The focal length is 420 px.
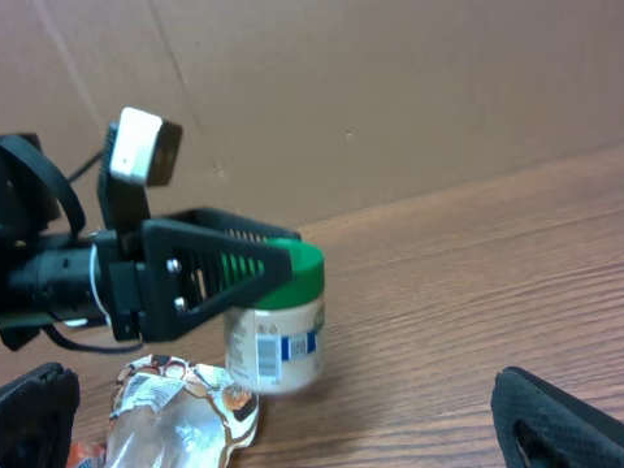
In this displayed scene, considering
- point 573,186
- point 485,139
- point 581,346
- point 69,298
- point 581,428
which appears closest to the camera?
point 581,428

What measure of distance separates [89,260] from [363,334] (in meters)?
0.246

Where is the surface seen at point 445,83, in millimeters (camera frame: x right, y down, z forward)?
(174, -197, 560)

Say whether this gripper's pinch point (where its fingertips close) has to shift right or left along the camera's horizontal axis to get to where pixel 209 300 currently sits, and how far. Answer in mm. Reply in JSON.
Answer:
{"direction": "left", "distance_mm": 51}

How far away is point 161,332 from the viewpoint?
0.222 m

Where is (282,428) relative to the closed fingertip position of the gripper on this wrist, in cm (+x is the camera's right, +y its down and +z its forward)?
(-1.8, 11.4, 22.6)

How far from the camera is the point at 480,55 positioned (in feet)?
1.783

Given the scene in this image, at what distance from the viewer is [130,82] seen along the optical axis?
560mm

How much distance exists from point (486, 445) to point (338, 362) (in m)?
0.134

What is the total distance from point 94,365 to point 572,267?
505mm

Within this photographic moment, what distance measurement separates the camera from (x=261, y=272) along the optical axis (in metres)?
0.231

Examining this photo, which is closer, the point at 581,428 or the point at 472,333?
the point at 581,428

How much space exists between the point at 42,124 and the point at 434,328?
1.938 ft

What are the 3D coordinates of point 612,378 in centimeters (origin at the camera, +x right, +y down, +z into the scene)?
(19.8, 9.6, 28.5)

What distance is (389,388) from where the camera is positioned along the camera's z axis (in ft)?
1.077

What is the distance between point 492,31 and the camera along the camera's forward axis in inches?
20.95

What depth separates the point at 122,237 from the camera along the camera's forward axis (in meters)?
0.239

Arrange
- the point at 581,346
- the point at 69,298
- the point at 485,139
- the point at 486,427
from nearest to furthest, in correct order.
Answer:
the point at 69,298 → the point at 486,427 → the point at 581,346 → the point at 485,139

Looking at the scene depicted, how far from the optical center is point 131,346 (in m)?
0.469

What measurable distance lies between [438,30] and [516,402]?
0.542m

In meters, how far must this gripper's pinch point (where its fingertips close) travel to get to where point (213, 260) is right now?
0.151

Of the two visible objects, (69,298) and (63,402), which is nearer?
(63,402)

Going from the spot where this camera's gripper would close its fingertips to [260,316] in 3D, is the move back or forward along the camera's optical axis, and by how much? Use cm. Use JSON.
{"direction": "forward", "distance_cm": 14.3}

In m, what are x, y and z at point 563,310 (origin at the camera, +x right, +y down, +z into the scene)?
(0.204, 0.062, 0.351)

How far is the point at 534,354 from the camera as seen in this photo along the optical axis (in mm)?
320

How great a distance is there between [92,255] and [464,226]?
410 millimetres
